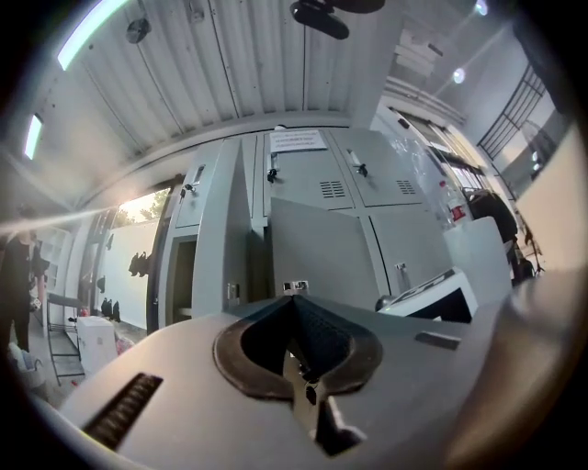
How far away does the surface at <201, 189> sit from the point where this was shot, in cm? roughly 41.8 centimeters
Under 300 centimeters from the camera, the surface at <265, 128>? yes
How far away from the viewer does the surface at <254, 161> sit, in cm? roughly 46.0 centimeters
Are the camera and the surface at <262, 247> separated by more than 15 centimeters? yes
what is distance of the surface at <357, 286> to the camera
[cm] roughly 26.9 centimeters
